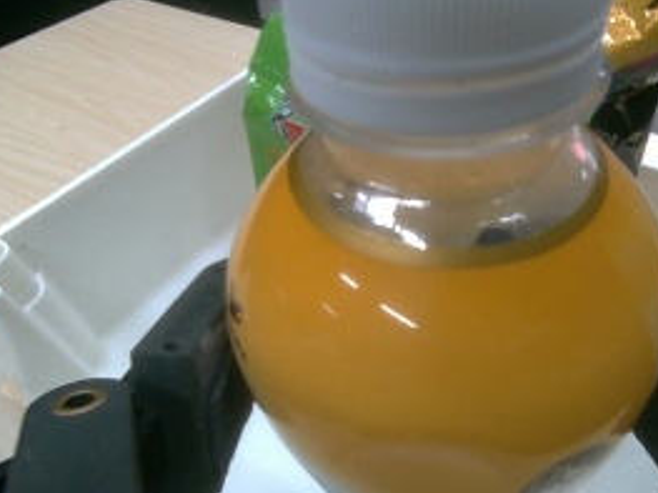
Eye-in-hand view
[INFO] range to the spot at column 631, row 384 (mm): 61
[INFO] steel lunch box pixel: Steel lunch box not visible.
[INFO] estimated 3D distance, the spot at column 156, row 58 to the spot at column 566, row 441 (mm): 524
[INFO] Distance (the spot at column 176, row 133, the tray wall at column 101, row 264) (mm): 72
